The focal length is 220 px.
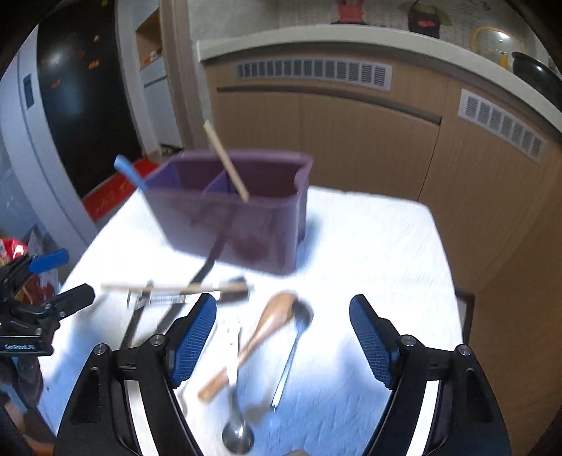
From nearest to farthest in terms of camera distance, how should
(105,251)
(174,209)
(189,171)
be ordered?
(174,209) < (189,171) < (105,251)

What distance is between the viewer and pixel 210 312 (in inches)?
4.16

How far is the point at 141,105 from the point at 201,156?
7.102 feet

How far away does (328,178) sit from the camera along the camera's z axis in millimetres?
760

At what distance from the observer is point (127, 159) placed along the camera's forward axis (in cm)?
176.0

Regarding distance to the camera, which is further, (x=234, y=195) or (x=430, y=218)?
(x=430, y=218)

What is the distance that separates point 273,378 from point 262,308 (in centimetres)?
7.5

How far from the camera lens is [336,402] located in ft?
0.478

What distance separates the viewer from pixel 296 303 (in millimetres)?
212

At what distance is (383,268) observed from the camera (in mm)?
241

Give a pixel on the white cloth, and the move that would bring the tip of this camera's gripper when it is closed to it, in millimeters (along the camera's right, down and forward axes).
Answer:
(369, 246), offset (112, -26, 136)

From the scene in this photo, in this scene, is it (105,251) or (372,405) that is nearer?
(372,405)

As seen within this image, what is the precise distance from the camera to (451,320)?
18.1 centimetres

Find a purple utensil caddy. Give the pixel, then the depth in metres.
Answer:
(232,214), 0.187 metres

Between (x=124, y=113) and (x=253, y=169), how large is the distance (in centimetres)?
229.1

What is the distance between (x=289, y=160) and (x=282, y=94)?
59.1cm

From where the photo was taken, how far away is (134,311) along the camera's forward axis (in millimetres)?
212

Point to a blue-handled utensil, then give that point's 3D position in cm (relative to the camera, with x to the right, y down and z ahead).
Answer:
[130,174], at (-17.0, -7.2, 19.1)

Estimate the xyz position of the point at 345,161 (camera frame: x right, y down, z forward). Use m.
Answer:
(0.213, -0.255, 0.669)

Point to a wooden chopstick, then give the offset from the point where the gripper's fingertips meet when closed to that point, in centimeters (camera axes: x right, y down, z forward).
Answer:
(227, 161), offset (-6.3, -12.3, 10.0)

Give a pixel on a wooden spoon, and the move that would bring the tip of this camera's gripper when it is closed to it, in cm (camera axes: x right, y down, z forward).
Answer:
(267, 326), offset (-1.5, 5.0, 6.9)

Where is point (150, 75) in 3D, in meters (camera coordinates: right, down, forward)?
(-1.121, -1.390, 1.194)
